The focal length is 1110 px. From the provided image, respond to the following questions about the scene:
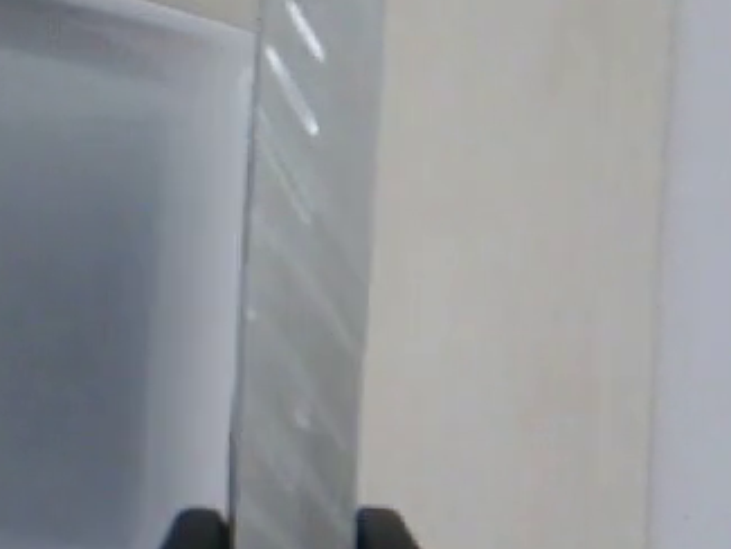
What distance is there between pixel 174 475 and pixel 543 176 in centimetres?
21.8

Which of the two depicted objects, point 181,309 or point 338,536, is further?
point 181,309

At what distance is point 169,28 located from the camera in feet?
1.057

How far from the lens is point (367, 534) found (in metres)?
0.108

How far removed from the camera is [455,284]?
42.4 cm

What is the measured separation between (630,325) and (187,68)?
0.271m

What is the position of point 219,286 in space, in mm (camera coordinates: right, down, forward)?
(-45, 4, 336)

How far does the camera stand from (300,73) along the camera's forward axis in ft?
0.309

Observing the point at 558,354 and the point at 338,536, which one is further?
the point at 558,354

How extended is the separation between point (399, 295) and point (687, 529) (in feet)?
0.685

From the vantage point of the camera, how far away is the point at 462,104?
0.429 metres

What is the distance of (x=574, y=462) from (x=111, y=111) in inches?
10.59

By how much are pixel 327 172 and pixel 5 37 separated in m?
0.218

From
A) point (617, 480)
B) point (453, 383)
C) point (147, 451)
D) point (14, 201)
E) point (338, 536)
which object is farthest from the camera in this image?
point (617, 480)

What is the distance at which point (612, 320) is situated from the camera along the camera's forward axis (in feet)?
1.664

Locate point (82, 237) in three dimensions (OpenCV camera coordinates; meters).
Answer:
(-0.078, -0.010, 0.301)

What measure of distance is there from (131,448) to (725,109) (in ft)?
1.105

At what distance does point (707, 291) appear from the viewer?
52.1 centimetres

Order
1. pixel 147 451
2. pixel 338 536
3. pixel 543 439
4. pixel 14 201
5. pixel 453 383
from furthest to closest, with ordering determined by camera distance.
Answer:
pixel 543 439 > pixel 453 383 > pixel 147 451 > pixel 14 201 > pixel 338 536

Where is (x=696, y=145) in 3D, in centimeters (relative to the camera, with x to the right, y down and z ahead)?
(15.3, -6.0, 53.1)

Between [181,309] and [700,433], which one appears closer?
[181,309]

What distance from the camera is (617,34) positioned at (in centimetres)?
51.0

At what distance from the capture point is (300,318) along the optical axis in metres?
0.094
